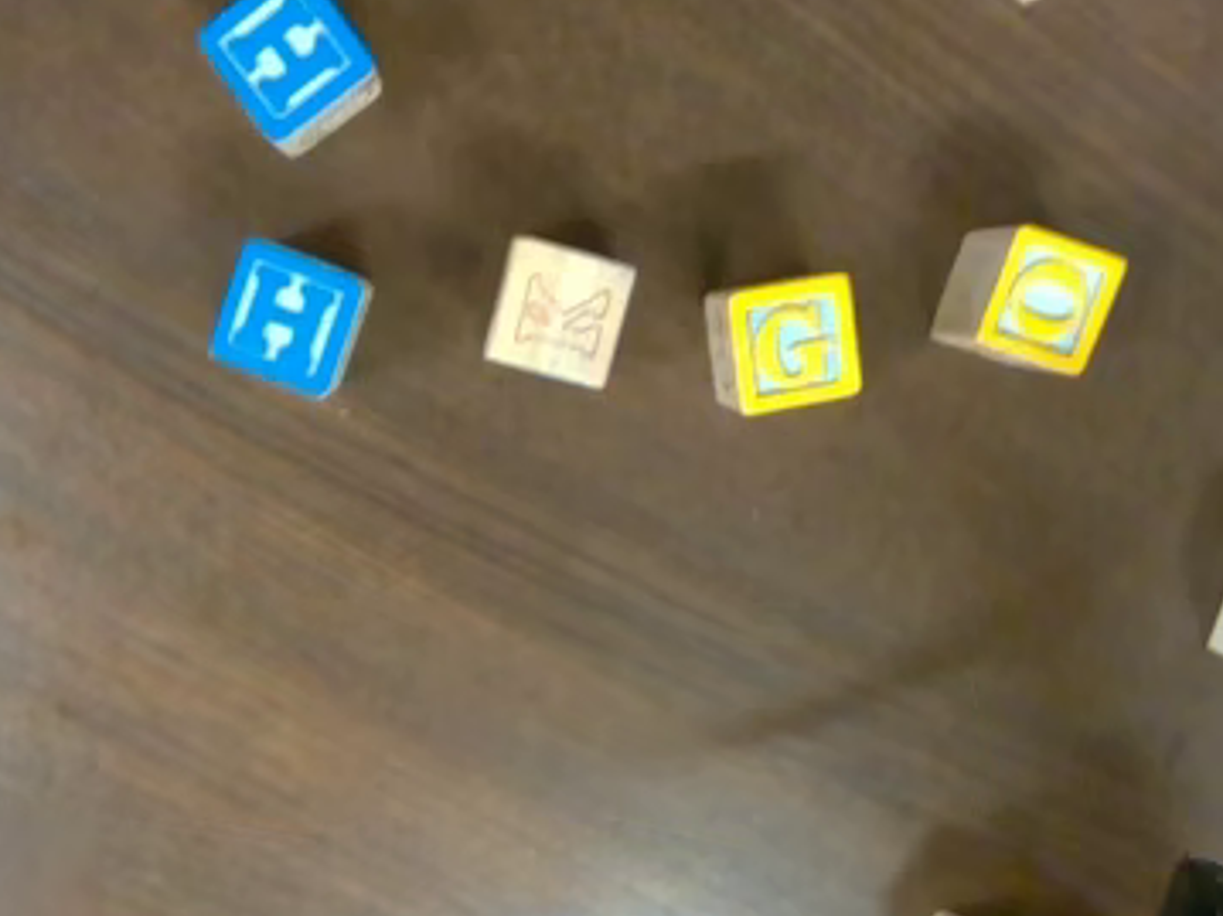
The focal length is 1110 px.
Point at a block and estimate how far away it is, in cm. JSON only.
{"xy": [281, 45], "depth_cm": 25.2}
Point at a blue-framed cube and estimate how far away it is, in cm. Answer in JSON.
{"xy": [298, 301], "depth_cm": 26.5}
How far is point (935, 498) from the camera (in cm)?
31.7
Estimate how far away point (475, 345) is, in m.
0.300
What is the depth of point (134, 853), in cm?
32.7
